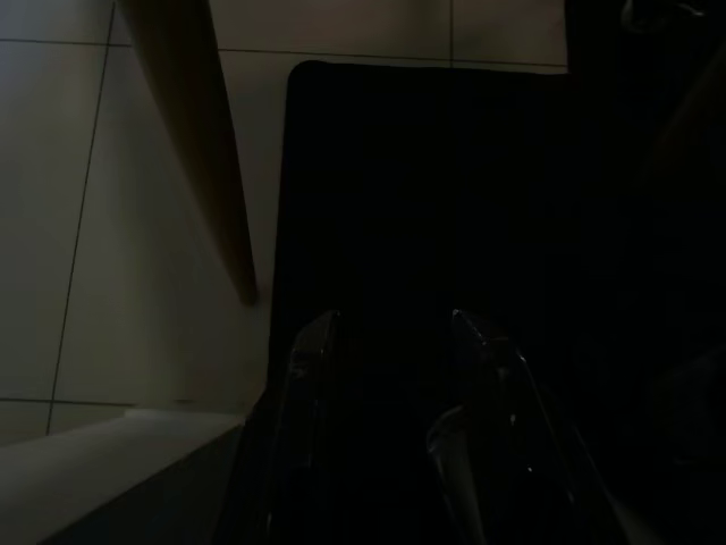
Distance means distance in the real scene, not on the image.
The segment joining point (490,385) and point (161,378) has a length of 0.72 m.
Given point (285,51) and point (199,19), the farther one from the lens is point (285,51).
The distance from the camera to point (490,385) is 0.08 m.
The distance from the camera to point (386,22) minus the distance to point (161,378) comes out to 0.12 m.
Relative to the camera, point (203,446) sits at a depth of 0.44 m.
